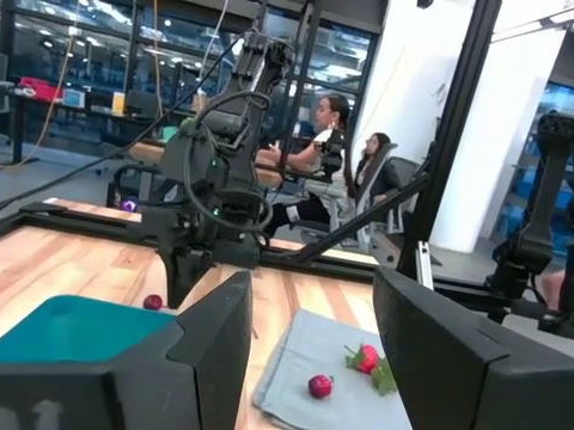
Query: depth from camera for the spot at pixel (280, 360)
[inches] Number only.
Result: 18.1
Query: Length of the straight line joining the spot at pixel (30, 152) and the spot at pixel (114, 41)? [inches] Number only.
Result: 55.4
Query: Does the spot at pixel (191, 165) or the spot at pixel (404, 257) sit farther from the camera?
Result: spot at pixel (404, 257)
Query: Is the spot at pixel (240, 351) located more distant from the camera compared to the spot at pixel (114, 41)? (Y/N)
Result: N.
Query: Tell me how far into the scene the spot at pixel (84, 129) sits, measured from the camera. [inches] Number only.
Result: 149.4
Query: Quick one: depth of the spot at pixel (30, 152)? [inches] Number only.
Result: 149.8
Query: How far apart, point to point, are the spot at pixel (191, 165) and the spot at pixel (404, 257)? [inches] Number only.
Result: 20.1
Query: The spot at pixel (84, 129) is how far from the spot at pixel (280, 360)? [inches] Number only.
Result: 158.8
